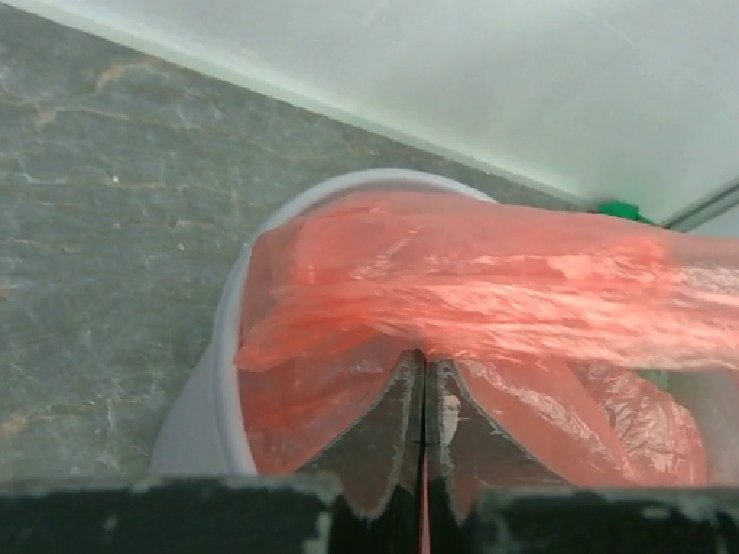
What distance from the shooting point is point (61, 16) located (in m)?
0.61

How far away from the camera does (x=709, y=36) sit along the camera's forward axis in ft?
2.15

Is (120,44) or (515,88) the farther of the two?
(515,88)

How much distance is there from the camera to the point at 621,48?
2.208 feet

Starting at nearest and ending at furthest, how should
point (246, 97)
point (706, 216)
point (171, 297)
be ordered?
point (171, 297)
point (246, 97)
point (706, 216)

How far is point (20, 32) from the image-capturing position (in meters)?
0.58

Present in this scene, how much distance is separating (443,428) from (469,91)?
68.5 centimetres

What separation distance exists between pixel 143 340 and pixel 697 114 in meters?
0.70

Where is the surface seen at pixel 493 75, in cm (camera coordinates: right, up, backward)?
(14.3, 23.0, -70.7)

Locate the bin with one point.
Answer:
(201,401)

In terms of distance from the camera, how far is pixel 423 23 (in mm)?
644

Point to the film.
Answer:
[621, 292]

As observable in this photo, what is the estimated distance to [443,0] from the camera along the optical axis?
61.8 cm

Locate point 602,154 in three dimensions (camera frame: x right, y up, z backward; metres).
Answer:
(0.322, 0.170, -0.836)

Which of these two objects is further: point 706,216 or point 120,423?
point 706,216

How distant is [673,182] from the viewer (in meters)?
0.90

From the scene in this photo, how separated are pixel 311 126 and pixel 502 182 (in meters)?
0.28

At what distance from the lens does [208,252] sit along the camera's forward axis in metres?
0.58

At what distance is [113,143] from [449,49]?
351 mm
